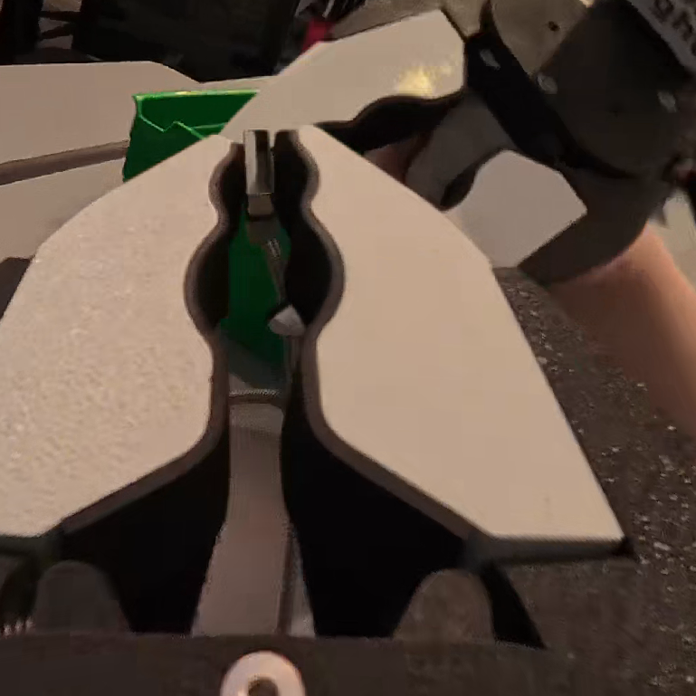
(1) The spot at <619, 36> or the spot at <296, 425>, farther from camera?
Solution: The spot at <619, 36>.
(2) Say whether the spot at <581, 59> sits closer to the lens than the spot at <3, 608> does. Return a boolean.
Solution: False
(3) does the camera sit more than 20 cm from the spot at <519, 543>
Return a boolean.
Solution: False
(4) The spot at <296, 425> to the spot at <519, 543>, how far?
Solution: ~2.5 cm.
(5) How far would I have to move to get from the spot at <581, 59> to the spot at <619, 36> in a straight line?
Solution: ~2.1 cm.
